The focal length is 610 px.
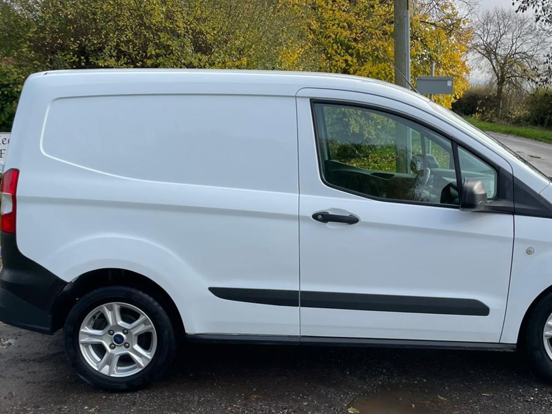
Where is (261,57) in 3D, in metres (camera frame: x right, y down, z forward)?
(-0.23, -2.53, 10.38)

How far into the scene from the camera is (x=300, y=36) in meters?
12.4

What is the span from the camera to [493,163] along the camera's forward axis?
12.1 feet

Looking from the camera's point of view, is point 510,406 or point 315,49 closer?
point 510,406

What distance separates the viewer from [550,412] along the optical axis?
3.52m

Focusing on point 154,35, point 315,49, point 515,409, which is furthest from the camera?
point 315,49

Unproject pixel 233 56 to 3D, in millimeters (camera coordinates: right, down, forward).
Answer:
(-658, -2382, 9758)

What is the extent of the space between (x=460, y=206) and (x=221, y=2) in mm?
7264

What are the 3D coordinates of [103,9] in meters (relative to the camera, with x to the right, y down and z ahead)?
(-2.54, -2.93, 9.32)

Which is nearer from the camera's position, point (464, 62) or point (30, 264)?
point (30, 264)

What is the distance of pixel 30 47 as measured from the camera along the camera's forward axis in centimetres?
986

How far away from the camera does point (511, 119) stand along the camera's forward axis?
3489 cm

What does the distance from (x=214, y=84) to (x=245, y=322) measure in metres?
1.51

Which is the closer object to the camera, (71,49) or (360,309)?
(360,309)

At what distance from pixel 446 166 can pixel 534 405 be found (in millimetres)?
1590

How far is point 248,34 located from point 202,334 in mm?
7071

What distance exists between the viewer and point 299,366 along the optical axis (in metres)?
4.30

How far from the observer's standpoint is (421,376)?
4.08 meters

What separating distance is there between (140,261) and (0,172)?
5.20 meters

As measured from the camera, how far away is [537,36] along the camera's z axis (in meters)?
32.5

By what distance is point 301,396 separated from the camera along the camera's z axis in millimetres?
3827

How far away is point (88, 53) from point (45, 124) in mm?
6186

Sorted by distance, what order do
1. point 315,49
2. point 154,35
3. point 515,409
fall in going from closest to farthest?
point 515,409 < point 154,35 < point 315,49
